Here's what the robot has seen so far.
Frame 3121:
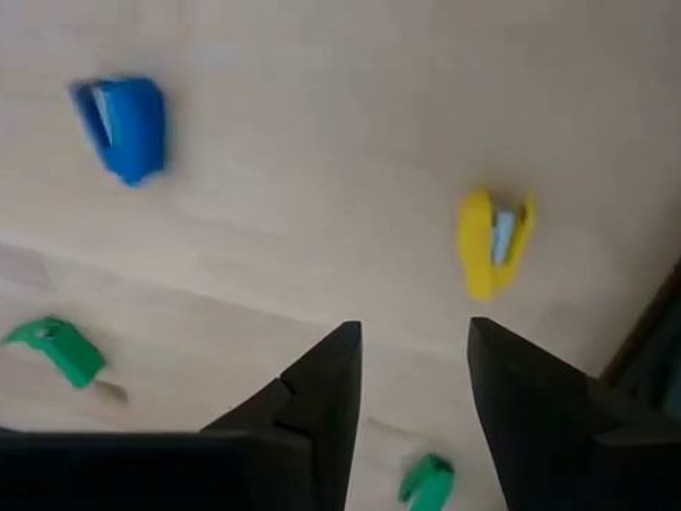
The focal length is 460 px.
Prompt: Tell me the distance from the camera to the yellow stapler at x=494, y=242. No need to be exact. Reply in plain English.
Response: The yellow stapler at x=494, y=242 sits about 164mm away.

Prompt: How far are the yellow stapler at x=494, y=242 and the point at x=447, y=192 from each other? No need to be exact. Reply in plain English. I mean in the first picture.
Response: approx 25mm

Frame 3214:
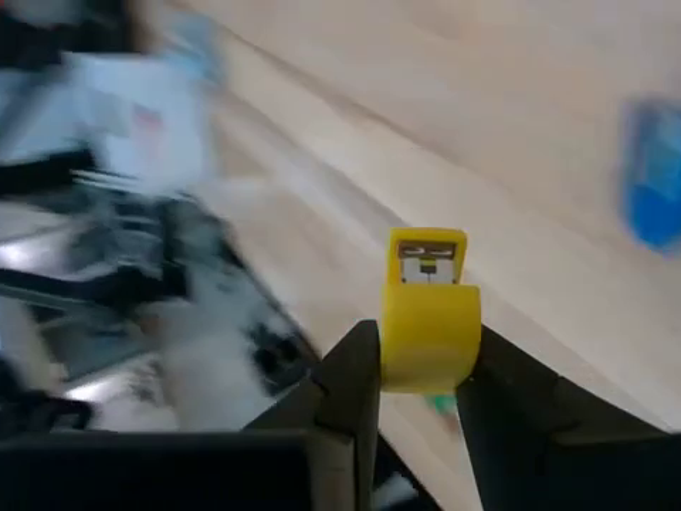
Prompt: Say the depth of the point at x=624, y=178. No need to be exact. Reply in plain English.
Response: 139mm from the camera.

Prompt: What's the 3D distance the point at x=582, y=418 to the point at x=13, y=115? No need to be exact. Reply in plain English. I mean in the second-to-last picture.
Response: Somewhere around 239mm.

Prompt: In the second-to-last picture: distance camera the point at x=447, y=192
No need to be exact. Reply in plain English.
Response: 170mm.

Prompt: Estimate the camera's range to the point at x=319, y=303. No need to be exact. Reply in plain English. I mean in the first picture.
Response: 219mm from the camera.

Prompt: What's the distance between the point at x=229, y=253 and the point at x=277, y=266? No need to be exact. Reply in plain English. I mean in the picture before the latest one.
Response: The distance is about 24mm.

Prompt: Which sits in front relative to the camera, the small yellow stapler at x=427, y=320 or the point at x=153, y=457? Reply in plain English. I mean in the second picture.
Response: I'd say the point at x=153, y=457.

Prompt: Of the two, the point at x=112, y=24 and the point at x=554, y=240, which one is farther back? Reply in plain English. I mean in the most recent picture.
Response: It would be the point at x=112, y=24.

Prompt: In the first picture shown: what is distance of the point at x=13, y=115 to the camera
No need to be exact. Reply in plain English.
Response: The point at x=13, y=115 sits about 204mm away.

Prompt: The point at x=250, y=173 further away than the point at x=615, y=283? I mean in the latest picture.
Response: yes

